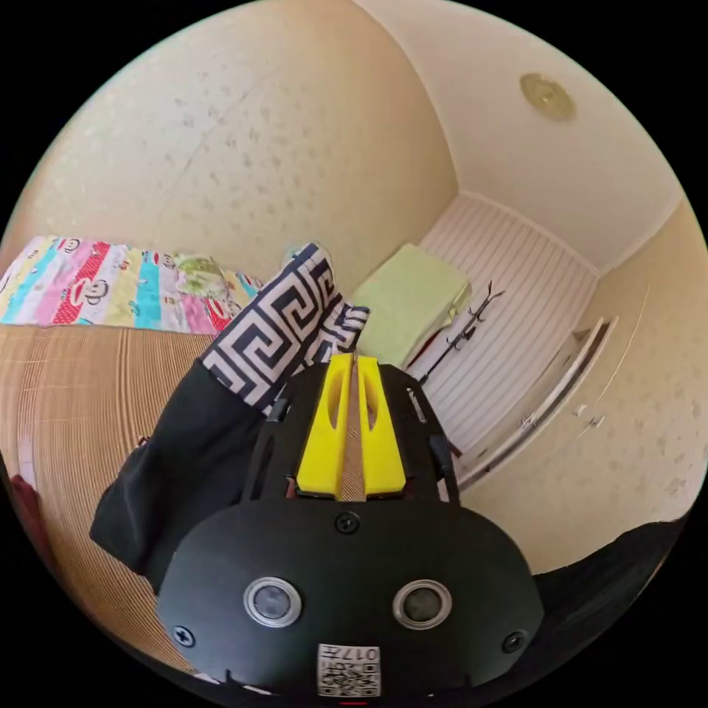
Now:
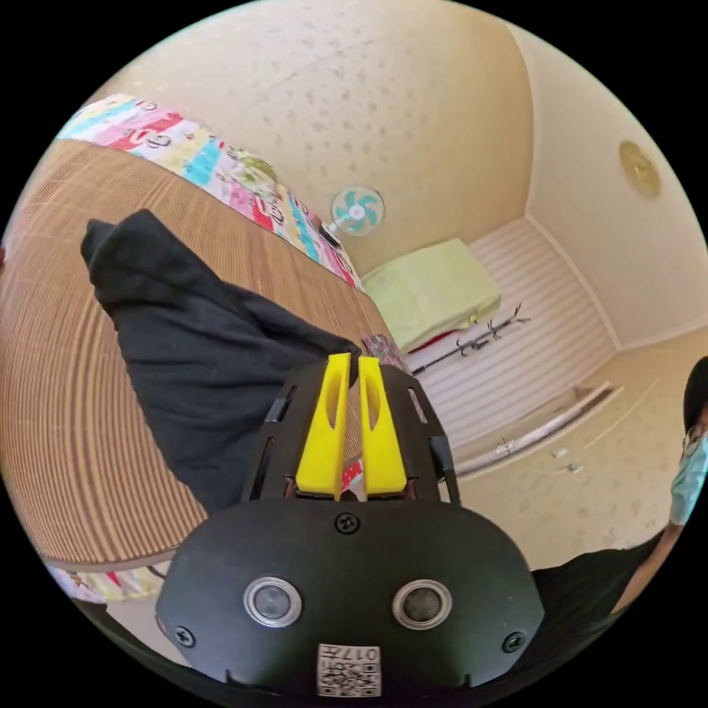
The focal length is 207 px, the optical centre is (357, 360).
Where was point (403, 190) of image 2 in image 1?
[340, 225]
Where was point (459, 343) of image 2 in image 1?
[449, 339]
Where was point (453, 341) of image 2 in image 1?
[443, 340]
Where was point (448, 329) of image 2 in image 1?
[434, 331]
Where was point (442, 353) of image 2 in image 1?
[438, 355]
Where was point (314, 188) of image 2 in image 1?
[259, 259]
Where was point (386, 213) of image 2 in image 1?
[333, 255]
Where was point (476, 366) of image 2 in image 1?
[472, 355]
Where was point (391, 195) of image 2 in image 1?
[331, 234]
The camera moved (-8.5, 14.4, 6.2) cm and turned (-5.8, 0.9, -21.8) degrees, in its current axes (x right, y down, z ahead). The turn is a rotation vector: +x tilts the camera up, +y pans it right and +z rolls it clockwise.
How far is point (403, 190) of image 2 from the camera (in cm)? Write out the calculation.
In image 1: (340, 225)
Lens distortion: too large to triangulate
Depth by eye: about 140.5 cm
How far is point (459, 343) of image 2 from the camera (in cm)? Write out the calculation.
In image 1: (449, 339)
Lens distortion: too large to triangulate
Depth by eye: about 221.4 cm
